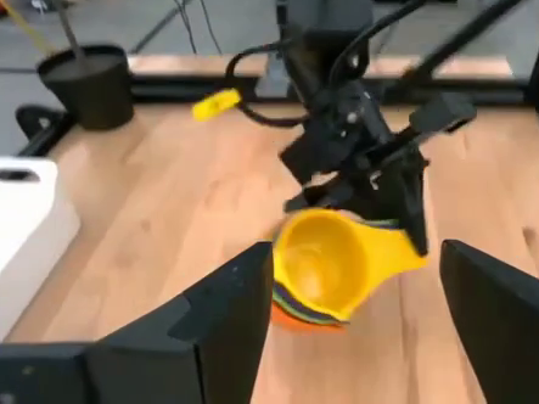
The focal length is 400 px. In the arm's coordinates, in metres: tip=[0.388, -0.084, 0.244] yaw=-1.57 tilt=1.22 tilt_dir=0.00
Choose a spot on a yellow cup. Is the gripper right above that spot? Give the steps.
Yellow cup: pixel (338, 256)
Going straight down, the gripper lands: below the image
Offset right in the image ≈ -0.002 m
Offset up in the image ≈ 0.095 m
Image right, in the arm's axes = (cos(yaw), sin(yaw)) = (cos(-1.57), sin(-1.57)) = (0.001, -1.000)
Image up, in the arm's axes = (-sin(yaw), cos(yaw)) = (1.000, 0.001)
Move = offset right × image right + offset up × image up = -0.002 × (0.001, -1.000) + 0.095 × (1.000, 0.001) = (0.095, 0.002) m
Target = tip + move = (0.388, -0.084) + (0.095, 0.002) = (0.483, -0.082) m
Length of the move = √(0.095² + 0.002²) = 0.095 m
Lined up (within 0.02 m)? 0.095 ≥ 0.02, so no
